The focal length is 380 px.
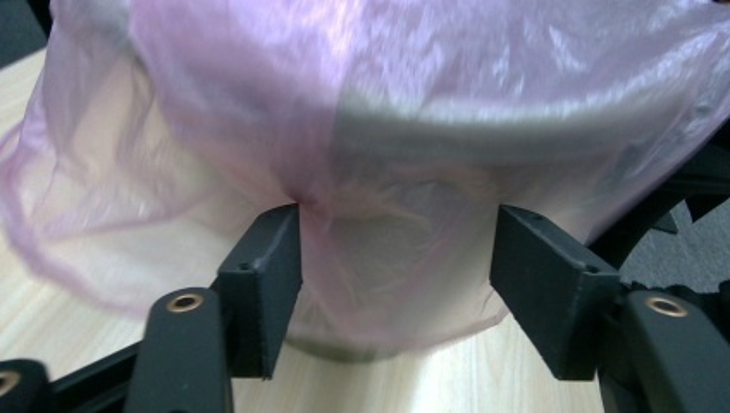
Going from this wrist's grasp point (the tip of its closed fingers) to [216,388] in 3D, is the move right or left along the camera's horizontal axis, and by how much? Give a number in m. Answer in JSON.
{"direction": "left", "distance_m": 0.028}

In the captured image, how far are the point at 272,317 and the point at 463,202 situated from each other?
5.5cm

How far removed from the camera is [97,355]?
219mm

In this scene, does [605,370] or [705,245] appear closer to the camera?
[605,370]

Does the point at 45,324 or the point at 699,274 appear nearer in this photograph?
the point at 45,324

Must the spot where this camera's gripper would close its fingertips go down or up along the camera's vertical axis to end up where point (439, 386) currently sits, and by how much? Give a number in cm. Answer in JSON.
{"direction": "down", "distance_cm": 10.5}

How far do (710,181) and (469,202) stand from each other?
521 mm

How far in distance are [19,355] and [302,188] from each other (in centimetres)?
23.5

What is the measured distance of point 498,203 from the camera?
0.338 ft

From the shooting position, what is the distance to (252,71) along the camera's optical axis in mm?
86

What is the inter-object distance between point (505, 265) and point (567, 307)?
2.7 centimetres

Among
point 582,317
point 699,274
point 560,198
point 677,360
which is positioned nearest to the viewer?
point 677,360

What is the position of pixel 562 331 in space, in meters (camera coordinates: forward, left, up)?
(0.074, -0.039, -0.025)

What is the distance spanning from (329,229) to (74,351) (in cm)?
21.1

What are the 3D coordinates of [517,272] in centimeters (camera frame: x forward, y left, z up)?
(9.2, -3.7, -1.6)

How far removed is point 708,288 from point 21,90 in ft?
5.53

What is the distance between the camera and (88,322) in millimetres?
231

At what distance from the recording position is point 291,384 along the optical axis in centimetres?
22.2

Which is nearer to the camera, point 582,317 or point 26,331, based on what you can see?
point 582,317

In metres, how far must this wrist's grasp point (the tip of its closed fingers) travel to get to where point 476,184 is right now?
0.03

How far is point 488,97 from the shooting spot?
0.280 ft

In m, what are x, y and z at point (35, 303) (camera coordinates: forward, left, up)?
(0.235, 0.209, -0.062)

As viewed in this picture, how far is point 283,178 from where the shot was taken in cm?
9.7

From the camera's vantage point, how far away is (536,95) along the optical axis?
87mm

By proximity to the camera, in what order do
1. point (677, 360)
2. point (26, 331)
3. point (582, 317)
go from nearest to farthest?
point (677, 360), point (582, 317), point (26, 331)

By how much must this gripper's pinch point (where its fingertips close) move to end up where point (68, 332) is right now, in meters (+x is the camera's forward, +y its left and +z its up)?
(0.112, 0.191, -0.070)

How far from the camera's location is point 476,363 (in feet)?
0.80
